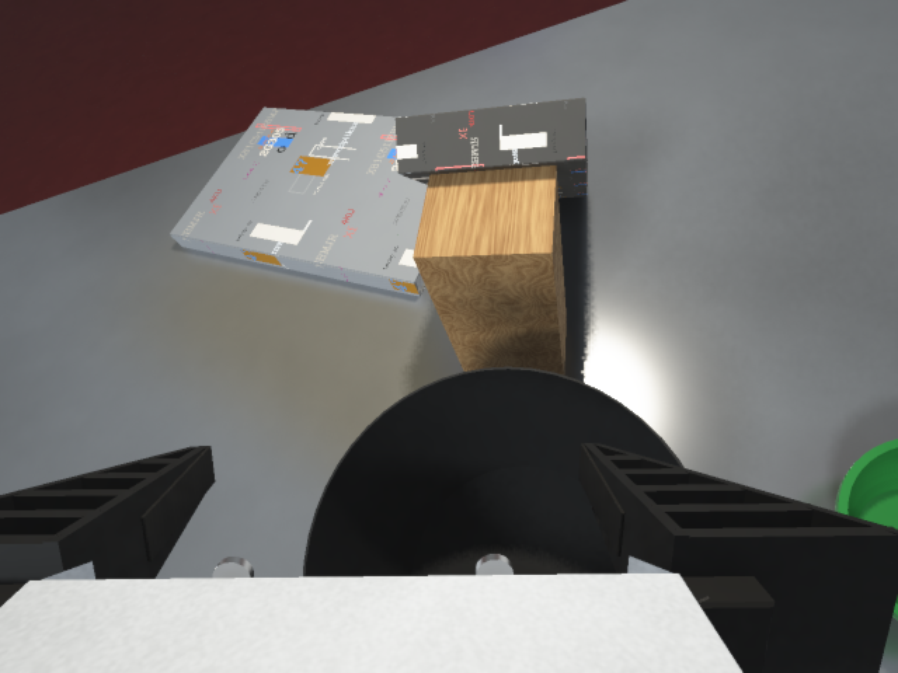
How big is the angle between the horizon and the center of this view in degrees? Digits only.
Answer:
57
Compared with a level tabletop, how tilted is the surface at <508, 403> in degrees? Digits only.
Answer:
87
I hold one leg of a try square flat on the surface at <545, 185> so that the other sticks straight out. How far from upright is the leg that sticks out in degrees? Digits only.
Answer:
0
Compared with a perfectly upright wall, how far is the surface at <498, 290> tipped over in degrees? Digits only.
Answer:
0
